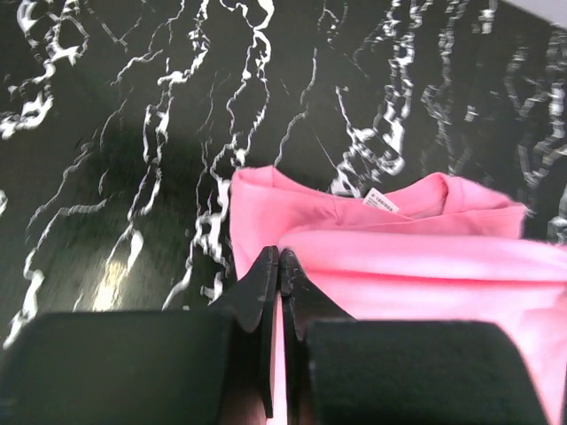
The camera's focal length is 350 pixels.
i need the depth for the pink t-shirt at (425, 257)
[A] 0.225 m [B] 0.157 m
A
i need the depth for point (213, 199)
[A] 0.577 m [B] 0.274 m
B
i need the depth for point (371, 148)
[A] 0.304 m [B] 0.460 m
A
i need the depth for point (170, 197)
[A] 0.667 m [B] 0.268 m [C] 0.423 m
B
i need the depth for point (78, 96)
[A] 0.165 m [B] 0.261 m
B
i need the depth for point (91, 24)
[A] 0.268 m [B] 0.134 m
A
